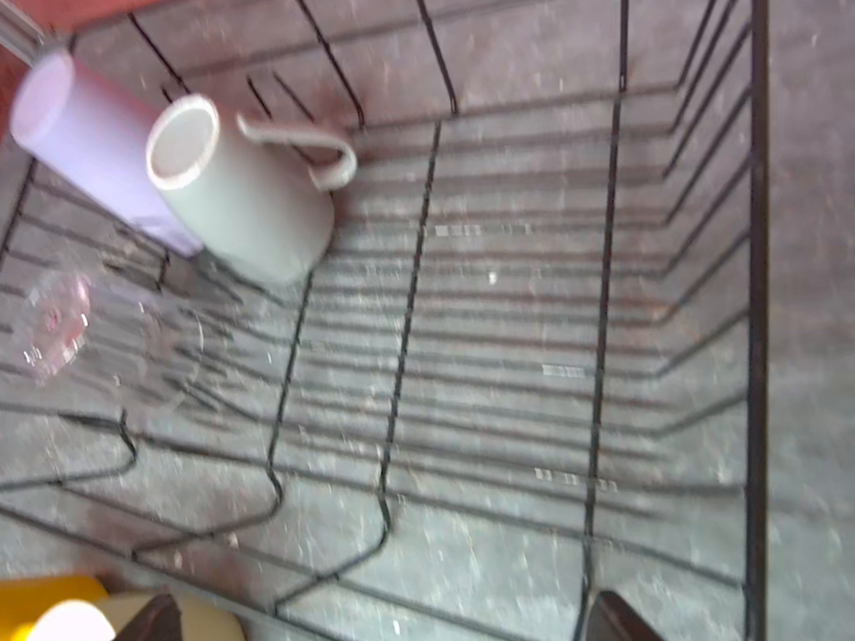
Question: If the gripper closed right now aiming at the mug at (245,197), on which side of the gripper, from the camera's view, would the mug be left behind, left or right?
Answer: left

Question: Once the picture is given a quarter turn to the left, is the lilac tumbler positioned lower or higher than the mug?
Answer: lower

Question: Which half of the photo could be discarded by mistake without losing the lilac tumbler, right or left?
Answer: right

